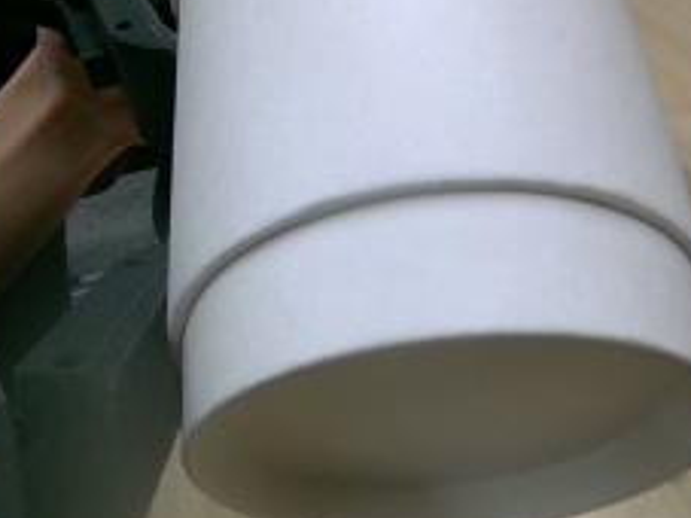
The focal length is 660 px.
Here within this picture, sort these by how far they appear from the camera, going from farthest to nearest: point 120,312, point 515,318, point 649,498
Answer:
point 649,498, point 120,312, point 515,318

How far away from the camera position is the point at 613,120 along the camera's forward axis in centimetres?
6.2

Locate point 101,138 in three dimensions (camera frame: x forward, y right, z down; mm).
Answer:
(283, -104, -52)

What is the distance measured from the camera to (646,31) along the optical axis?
378mm

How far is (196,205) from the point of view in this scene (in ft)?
0.22

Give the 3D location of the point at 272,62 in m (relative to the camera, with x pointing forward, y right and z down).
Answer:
(0.064, -0.007, -0.019)

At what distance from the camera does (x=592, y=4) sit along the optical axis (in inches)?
2.76

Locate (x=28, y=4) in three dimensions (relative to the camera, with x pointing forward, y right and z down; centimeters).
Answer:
(13.8, -6.6, -5.3)

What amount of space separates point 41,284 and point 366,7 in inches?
16.85

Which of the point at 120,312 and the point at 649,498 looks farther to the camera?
the point at 649,498

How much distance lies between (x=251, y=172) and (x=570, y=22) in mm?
36

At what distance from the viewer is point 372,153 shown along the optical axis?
2.19 inches

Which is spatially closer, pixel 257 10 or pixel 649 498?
pixel 257 10

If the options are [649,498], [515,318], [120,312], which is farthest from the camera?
[649,498]

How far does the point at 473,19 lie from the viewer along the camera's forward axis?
0.06m

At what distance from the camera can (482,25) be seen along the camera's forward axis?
6.2 cm

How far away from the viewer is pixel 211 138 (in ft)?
0.22

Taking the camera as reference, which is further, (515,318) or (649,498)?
(649,498)

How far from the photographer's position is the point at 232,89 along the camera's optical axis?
6.7cm

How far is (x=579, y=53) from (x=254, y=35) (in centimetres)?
3.3

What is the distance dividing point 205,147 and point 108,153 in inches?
9.54

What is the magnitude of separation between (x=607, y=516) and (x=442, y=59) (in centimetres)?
15.3

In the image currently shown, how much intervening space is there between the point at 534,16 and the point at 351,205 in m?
0.03
